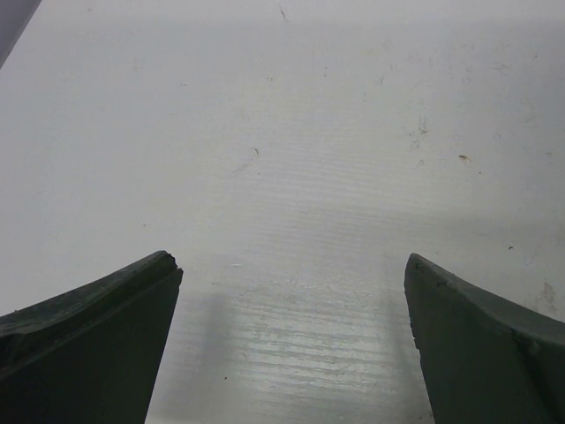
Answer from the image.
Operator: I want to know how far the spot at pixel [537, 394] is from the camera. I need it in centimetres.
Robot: Roughly 6.6 cm.
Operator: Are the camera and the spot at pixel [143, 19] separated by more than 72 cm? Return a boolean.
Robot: False
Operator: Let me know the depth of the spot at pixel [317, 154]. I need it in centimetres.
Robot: Roughly 22.1 cm.
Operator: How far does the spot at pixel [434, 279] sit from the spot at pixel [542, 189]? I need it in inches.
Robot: Roughly 4.8 in.
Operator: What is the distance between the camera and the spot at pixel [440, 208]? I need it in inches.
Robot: Roughly 7.7 in.
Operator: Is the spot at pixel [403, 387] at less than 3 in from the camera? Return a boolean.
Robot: False
